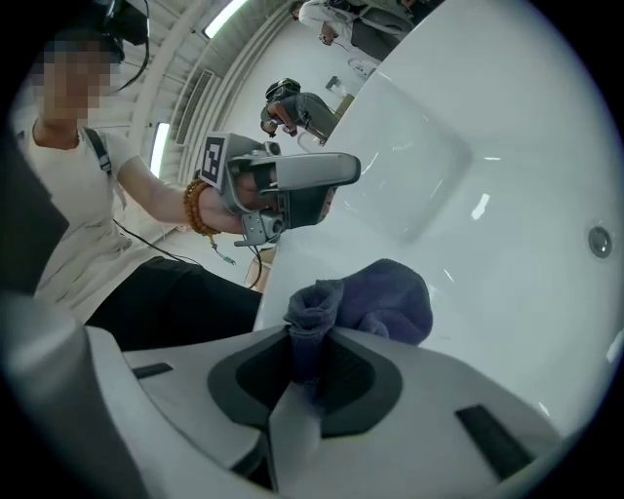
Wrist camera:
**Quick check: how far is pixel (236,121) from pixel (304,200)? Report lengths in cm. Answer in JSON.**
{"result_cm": 328.5}

